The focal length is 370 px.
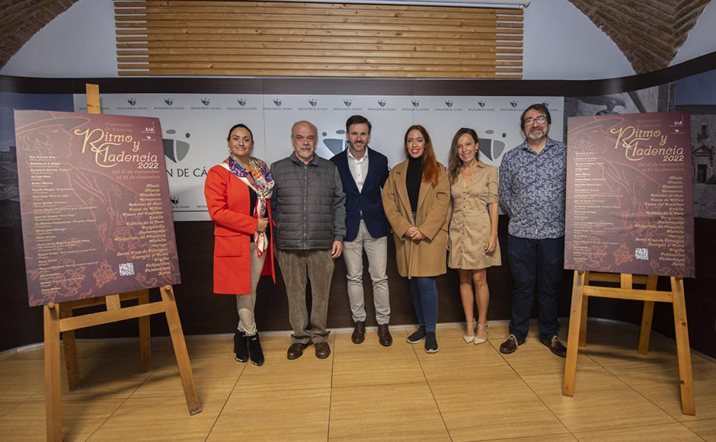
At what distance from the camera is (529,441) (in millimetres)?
2014

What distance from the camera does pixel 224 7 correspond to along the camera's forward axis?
3447 millimetres

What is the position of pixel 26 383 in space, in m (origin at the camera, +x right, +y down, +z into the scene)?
(-2.49, 1.22, 2.77)

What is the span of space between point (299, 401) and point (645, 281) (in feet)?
9.11

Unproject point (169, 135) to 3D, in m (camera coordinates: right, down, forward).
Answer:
(-1.75, -0.79, 3.42)

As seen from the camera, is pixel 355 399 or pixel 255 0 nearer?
pixel 355 399

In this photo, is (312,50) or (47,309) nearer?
(47,309)

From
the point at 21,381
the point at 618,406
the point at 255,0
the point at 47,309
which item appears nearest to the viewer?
the point at 47,309

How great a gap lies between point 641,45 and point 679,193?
6.74 feet

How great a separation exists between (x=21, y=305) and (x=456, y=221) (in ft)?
12.8

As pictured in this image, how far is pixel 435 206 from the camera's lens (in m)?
3.00

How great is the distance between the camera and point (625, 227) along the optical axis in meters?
2.37

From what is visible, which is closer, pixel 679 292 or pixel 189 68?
pixel 679 292

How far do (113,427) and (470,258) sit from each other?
2714mm

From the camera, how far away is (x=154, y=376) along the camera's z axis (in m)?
2.82

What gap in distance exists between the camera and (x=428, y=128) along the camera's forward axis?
11.7 feet

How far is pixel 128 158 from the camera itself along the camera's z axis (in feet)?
7.29

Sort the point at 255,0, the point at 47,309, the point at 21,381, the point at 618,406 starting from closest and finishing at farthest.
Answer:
the point at 47,309
the point at 618,406
the point at 21,381
the point at 255,0

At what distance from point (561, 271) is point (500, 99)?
175 centimetres

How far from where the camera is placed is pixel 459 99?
3.60m

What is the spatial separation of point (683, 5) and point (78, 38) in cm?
527

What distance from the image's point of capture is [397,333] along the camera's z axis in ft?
11.6

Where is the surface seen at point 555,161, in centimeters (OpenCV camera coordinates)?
(153, -46, 286)
